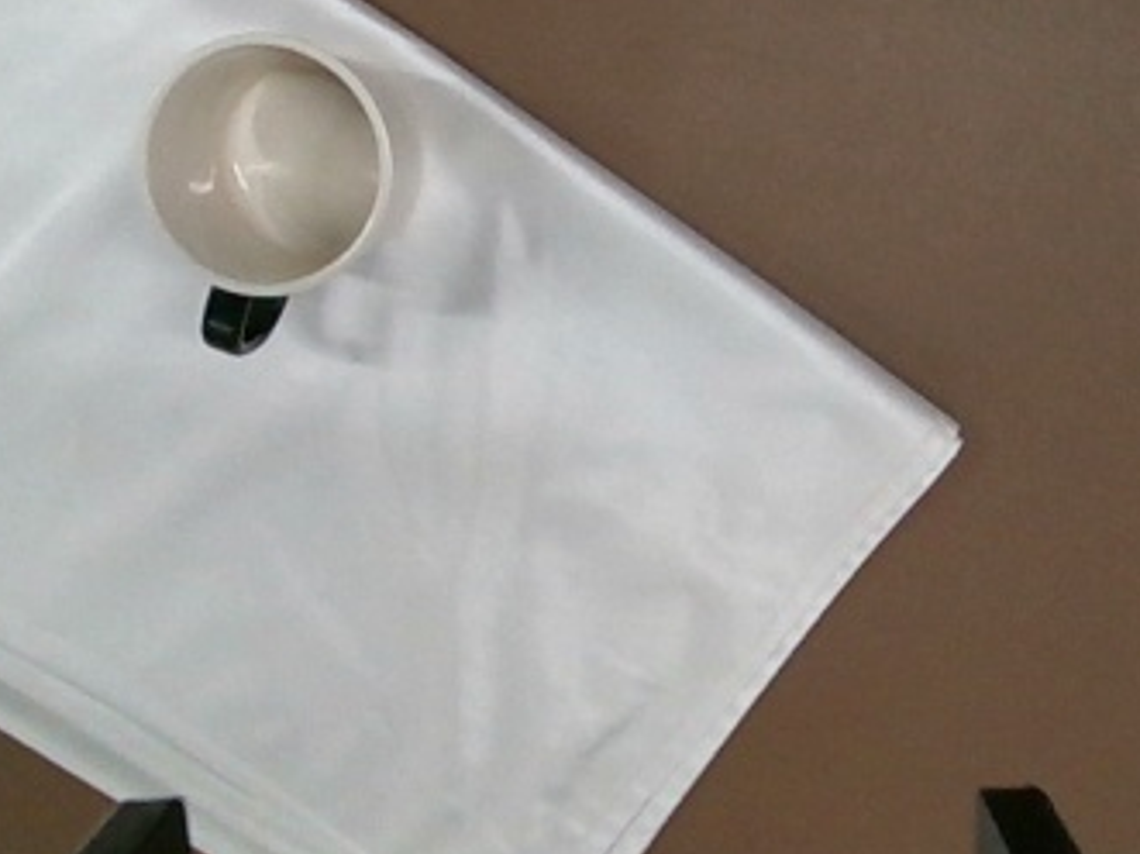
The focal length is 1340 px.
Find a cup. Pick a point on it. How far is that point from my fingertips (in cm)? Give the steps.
Where the fingertips would meet: pixel (588, 811), depth ≈ 16.4 cm
Cup: pixel (266, 132), depth ≈ 56.5 cm
Ahead = object depth - fingertip depth = 56.5 - 16.4 = 40.1 cm
Right of the fingertips ≈ -16.3 cm
Down from the fingertips ≈ -14.2 cm
Total distance = sqrt(ahead^2 + right^2 + down^2) = sqrt(40.1^2 + (-16.3)^2 + (-14.2)^2) = 45.6 cm
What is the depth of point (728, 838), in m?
0.608
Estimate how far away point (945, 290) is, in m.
0.574
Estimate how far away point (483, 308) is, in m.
0.574
